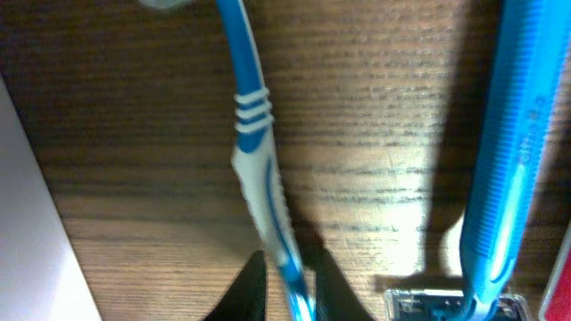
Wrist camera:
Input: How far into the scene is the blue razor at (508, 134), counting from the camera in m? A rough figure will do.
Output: 0.06 m
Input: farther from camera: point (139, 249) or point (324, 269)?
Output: point (139, 249)
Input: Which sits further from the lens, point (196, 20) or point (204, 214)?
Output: point (204, 214)
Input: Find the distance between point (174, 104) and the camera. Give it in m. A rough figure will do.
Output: 0.08 m
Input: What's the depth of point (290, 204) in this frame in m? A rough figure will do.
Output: 0.09 m
